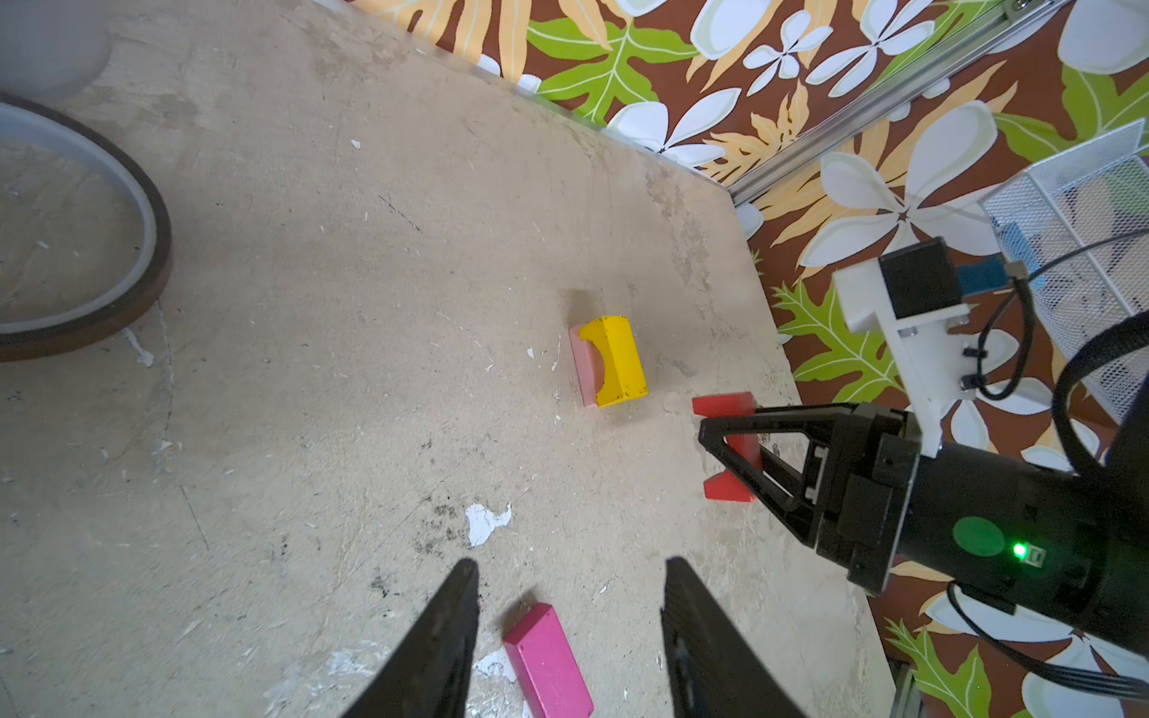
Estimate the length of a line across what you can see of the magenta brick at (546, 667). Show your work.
Real size: about 3.2 cm
Edge pixels: (518, 679), (573, 656)
Size in pixels = sqrt((573 - 518)^2 + (679 - 656)^2) = 60 px
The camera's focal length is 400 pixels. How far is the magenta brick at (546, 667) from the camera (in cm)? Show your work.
Distance from the camera = focal length * real size / size in pixels = 400 * 3.2 / 60 = 21.3 cm
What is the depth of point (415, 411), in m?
0.226
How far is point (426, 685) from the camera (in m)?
0.061
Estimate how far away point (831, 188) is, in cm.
63.5
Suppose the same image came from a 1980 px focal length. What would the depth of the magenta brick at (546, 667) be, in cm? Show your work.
Distance from the camera = focal length * real size / size in pixels = 1980 * 3.2 / 60 = 105.6 cm
